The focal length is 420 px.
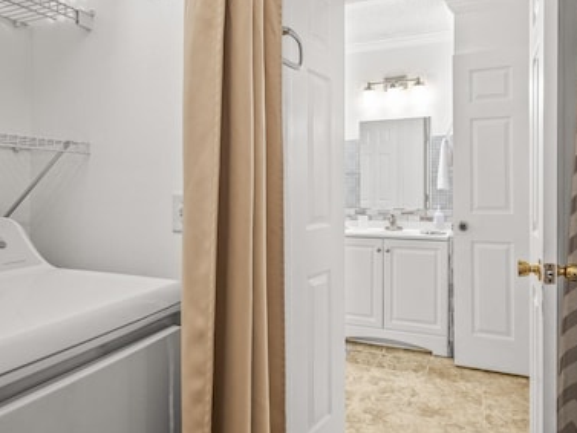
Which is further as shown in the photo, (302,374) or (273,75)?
(302,374)

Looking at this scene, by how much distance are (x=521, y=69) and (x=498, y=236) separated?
43.8 inches

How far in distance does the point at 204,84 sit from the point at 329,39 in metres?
0.98

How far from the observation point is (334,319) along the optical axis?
6.15 ft

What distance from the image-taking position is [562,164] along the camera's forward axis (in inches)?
60.7

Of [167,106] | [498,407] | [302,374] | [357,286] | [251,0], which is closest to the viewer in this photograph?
[251,0]

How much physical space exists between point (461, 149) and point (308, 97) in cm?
160

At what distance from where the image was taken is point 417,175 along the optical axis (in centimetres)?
370

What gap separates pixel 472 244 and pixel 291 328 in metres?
1.77

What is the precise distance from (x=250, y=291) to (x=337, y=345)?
974 mm

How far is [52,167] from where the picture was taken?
1529 mm

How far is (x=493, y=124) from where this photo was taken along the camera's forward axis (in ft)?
8.63

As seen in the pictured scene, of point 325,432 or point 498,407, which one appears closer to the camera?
point 325,432

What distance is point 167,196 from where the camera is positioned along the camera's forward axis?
1323 mm

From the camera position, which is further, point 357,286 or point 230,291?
point 357,286

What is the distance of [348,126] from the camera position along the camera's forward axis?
4030mm

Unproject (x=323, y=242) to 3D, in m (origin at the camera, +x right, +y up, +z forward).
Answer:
(0.16, -0.10, 1.75)

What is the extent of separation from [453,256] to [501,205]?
1.61ft

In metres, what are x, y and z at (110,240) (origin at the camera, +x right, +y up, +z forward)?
(-0.57, -0.07, 1.43)

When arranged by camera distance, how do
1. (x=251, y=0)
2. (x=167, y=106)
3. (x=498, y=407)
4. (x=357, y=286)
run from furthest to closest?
(x=357, y=286) > (x=498, y=407) > (x=167, y=106) > (x=251, y=0)

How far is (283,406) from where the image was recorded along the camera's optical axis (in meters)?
1.30

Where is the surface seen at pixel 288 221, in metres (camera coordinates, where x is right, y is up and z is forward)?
(0.01, -0.01, 1.50)

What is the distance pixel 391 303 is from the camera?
10.7 ft
